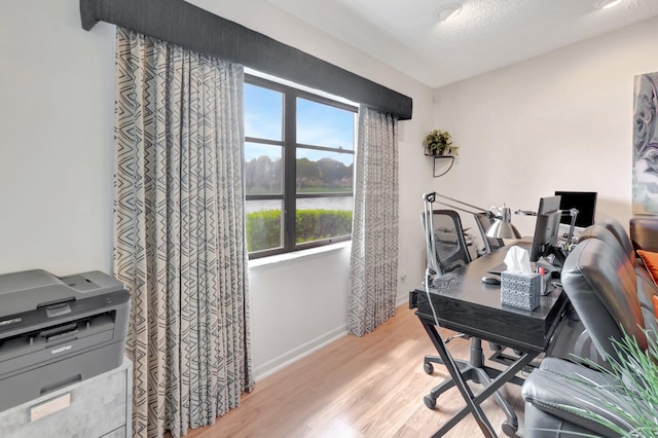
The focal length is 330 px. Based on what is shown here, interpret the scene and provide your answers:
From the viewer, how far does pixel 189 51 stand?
1.73 m

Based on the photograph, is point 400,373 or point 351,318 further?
point 351,318

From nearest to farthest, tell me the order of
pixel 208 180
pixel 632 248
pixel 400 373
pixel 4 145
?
pixel 4 145 < pixel 208 180 < pixel 400 373 < pixel 632 248

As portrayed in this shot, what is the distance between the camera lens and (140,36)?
5.07ft

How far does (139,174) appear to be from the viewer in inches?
61.2

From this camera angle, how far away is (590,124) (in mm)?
3359

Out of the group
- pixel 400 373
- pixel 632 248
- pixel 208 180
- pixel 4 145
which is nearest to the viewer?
pixel 4 145

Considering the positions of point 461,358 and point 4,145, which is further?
point 461,358

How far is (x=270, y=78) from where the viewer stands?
7.78ft

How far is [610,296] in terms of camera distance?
1189 mm

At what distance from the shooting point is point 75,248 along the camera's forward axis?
1.47 metres

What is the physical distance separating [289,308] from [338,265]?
0.64m

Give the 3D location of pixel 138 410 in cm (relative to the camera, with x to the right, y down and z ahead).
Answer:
(-91, 91, 159)

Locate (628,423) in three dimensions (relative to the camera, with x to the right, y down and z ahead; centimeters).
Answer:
(52, 35, 57)

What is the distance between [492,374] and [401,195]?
203cm

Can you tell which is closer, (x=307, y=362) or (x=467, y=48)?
(x=307, y=362)

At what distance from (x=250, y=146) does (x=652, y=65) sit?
147 inches

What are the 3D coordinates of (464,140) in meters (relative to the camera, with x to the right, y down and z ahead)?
(1.66, -0.97, 4.09)

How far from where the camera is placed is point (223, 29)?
5.81ft

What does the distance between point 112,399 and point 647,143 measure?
4.41 meters

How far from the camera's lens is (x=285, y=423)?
73.4 inches

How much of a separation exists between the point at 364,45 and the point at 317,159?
1.06 m

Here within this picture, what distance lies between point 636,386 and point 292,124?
7.92 ft
